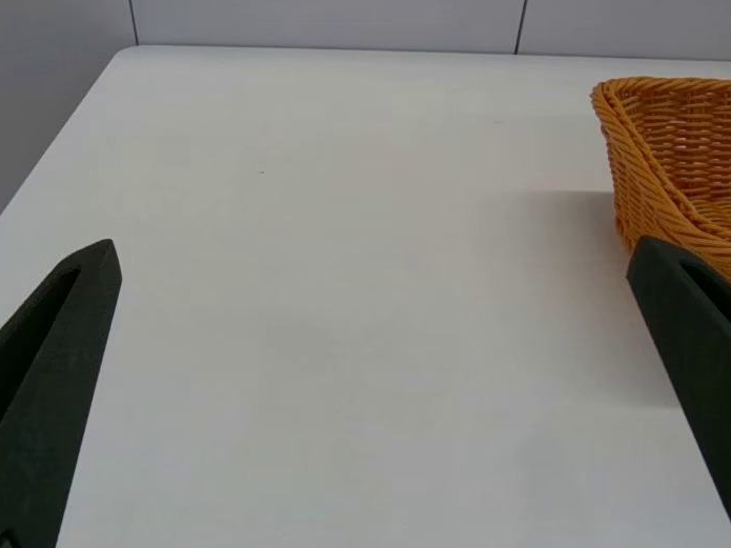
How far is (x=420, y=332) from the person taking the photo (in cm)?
39.8

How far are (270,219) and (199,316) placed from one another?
0.345 feet

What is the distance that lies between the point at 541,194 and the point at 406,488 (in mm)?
283

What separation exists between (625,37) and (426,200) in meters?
0.356

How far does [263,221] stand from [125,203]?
0.102m

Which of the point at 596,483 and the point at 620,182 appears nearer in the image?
the point at 596,483

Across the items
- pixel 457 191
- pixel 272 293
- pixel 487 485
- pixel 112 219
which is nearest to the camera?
pixel 487 485

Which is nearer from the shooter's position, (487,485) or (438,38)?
(487,485)

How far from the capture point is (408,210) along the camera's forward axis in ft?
1.622

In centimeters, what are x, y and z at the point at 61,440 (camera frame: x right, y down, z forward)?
(-4.1, 2.2, 8.9)

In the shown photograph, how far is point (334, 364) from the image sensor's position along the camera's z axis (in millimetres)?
374

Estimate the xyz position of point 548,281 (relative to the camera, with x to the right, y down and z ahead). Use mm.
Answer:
(117, 5, 442)

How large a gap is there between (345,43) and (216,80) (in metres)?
0.149

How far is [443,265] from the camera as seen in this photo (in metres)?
0.449

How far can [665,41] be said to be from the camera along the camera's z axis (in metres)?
0.714

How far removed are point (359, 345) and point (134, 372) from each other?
12.5 centimetres

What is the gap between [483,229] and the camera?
48.1 cm

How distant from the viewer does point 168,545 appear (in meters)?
0.286

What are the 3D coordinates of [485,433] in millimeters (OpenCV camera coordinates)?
(60, 81, 345)

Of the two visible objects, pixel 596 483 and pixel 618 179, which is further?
pixel 618 179

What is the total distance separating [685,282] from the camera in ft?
0.350

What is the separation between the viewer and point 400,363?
14.93 inches

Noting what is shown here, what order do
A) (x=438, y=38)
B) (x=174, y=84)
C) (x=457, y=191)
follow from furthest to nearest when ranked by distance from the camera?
(x=438, y=38) → (x=174, y=84) → (x=457, y=191)
